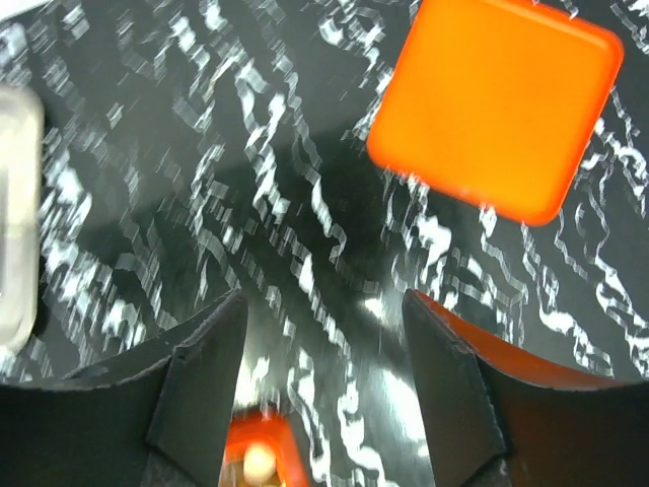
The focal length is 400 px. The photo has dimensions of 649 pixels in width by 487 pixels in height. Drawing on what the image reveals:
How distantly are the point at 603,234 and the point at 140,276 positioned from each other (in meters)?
0.44

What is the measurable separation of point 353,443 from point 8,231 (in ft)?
1.29

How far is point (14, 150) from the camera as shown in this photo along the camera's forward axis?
38.5 cm

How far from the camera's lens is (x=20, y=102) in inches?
15.09

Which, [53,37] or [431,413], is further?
[53,37]

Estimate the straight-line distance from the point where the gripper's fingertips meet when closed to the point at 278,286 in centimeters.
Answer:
23.5

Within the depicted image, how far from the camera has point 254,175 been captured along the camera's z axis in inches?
14.97

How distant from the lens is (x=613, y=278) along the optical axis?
36.6cm

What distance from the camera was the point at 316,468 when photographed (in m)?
0.38

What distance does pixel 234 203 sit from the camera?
15.01 inches

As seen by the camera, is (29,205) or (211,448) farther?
(29,205)

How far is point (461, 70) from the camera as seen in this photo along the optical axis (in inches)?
14.54

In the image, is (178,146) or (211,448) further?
(178,146)

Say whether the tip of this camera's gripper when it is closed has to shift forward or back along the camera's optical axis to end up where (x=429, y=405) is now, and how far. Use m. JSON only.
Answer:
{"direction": "back", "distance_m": 0.035}

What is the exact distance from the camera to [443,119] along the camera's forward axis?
0.37 meters

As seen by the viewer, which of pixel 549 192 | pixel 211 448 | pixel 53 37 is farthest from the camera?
pixel 53 37

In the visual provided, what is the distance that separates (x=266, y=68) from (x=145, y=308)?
0.26 metres

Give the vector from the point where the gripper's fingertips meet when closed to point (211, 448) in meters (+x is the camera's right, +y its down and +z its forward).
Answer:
(-0.029, 0.033, -0.047)

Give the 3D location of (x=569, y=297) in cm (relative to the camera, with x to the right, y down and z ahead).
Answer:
(22.5, 4.7, 36.8)

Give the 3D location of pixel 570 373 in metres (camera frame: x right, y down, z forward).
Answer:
(0.044, 0.023, 0.072)

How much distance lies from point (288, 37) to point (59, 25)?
0.751ft

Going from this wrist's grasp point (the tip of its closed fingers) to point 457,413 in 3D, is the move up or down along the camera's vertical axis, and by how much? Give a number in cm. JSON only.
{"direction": "down", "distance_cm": 1.7}

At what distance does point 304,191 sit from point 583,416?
34.4cm

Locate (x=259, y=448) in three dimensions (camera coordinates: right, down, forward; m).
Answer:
(-0.063, 0.182, 0.357)

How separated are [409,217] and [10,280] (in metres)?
0.39

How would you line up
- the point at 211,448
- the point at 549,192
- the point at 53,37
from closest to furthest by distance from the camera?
the point at 211,448, the point at 549,192, the point at 53,37

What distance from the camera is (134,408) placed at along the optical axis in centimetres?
6.3
